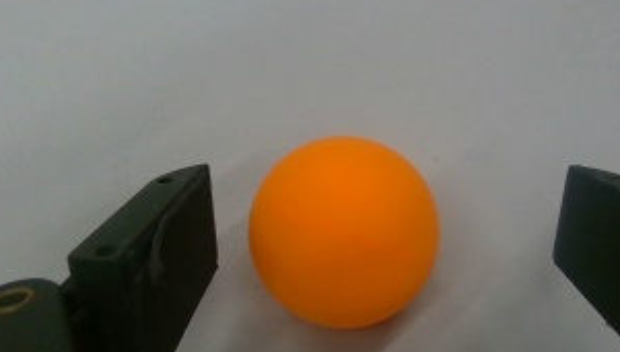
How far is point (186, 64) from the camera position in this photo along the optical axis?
0.14 metres

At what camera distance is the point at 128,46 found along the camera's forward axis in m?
0.15

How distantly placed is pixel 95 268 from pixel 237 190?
0.06 m

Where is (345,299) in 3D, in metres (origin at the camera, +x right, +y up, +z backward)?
(0.007, -0.024, -0.087)

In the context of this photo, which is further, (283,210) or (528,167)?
(528,167)

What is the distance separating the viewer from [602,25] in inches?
6.01

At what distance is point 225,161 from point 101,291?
68 mm

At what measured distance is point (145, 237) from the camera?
0.07 metres

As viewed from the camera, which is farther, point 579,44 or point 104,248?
point 579,44

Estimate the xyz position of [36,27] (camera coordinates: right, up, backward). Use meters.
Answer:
(-0.088, 0.048, -0.151)

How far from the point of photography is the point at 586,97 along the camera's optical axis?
13.9cm

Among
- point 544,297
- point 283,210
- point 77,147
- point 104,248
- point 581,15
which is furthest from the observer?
point 581,15

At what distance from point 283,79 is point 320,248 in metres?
0.07

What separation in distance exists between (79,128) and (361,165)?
0.09 meters

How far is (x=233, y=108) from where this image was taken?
0.14 m

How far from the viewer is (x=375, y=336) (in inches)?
4.21

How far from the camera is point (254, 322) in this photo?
4.28 inches

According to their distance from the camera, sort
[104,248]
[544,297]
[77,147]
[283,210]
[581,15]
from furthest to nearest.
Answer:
[581,15] → [77,147] → [544,297] → [283,210] → [104,248]

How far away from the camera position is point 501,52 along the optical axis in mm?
147

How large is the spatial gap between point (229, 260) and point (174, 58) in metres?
0.07

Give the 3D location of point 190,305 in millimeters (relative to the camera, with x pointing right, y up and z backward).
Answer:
(-22, -24, -82)

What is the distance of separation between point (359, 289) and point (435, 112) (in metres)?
0.07

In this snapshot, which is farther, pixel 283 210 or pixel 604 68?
pixel 604 68
